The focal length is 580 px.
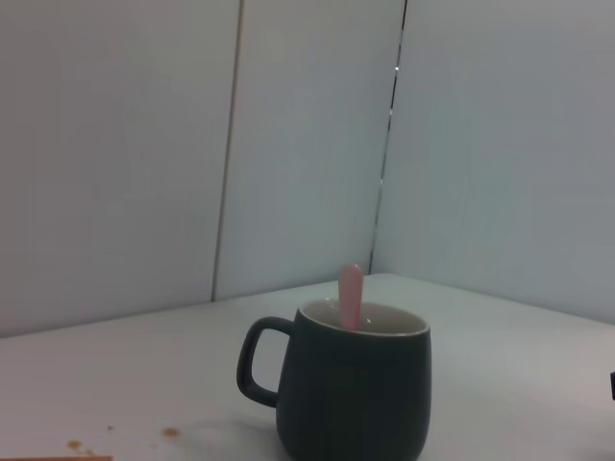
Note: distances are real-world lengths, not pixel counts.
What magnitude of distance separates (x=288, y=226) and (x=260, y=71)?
0.202 metres

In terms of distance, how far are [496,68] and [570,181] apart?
0.185 m

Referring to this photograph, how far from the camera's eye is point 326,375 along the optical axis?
0.321m

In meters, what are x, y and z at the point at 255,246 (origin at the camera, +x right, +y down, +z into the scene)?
(-0.057, 0.016, 0.720)

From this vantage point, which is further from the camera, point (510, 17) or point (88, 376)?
point (510, 17)

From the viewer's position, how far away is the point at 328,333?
32.1 cm

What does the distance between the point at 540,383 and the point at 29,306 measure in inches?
17.95

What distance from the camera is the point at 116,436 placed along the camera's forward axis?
1.169 feet

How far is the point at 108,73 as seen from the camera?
20.56 inches

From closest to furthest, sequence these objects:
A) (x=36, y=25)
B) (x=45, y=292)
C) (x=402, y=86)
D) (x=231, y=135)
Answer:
(x=36, y=25)
(x=45, y=292)
(x=231, y=135)
(x=402, y=86)

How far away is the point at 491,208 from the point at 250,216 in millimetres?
363

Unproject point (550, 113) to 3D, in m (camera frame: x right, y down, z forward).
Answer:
(0.333, -0.160, 0.790)

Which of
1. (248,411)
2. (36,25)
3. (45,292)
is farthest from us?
(45,292)

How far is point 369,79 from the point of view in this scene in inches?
32.90

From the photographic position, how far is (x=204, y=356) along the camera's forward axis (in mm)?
507

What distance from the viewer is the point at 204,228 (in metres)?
0.645

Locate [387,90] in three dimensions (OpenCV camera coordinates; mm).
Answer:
(129, -213, 877)

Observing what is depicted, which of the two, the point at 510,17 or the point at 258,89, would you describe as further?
the point at 510,17

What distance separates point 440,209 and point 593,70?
0.888ft

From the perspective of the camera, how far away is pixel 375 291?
0.826 meters

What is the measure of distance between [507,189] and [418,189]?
13.2cm

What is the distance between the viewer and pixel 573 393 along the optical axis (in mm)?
506

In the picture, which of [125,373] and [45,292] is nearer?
[125,373]
